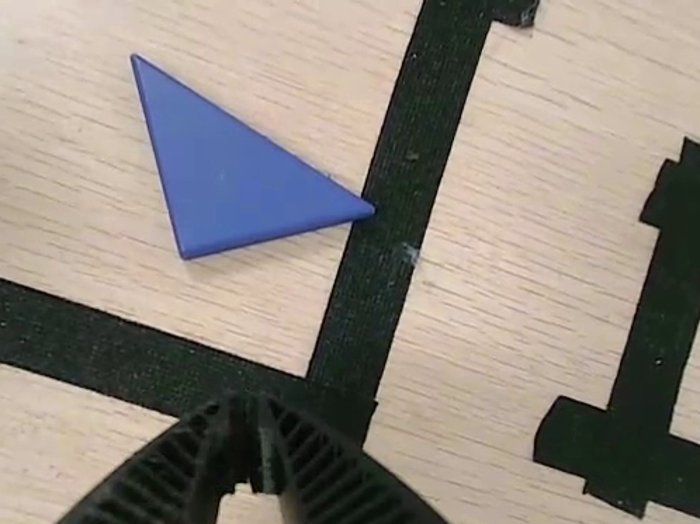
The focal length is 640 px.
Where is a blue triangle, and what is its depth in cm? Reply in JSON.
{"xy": [228, 176], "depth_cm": 14.7}
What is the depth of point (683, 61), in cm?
17.2
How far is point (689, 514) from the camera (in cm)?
17.0
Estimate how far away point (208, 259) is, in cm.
15.5
